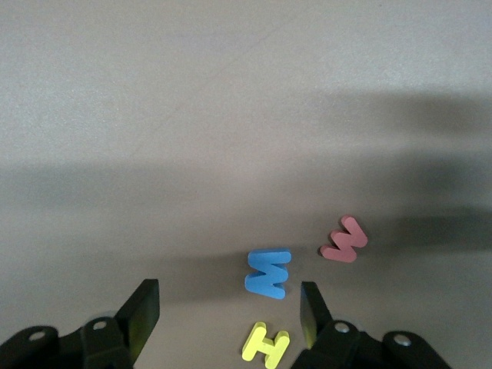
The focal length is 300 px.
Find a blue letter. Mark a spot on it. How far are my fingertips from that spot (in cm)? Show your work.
Where the fingertips would meet: pixel (229, 300), depth ≈ 16.4 cm
Blue letter: pixel (269, 274), depth ≈ 22.2 cm
Forward = object depth - fingertip depth = 22.2 - 16.4 = 5.8 cm
Right of the fingertips ≈ 2.6 cm
Down from the fingertips ≈ 0.2 cm
Total distance = √(forward² + right² + down²) = √(5.8² + 2.6² + 0.2²) = 6.4 cm
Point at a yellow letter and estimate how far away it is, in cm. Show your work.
Location: (266, 346)
Edges: (247, 338), (284, 353)
Apparent size = √((284 - 247)² + (353 - 338)²) = 40 px
Real size ≈ 3.1 cm
Depth = focal length × real size / apparent size = 300 × 3.1 / 40 = 23.2 cm
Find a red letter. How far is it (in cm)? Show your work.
Location: (344, 239)
Edges: (333, 260), (358, 224)
Apparent size = √((358 - 333)² + (260 - 224)²) = 44 px
Real size ≈ 3.2 cm
Depth = focal length × real size / apparent size = 300 × 3.2 / 44 = 21.8 cm
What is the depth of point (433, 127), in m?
0.216
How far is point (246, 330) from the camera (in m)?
0.237
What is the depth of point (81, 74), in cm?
20.1
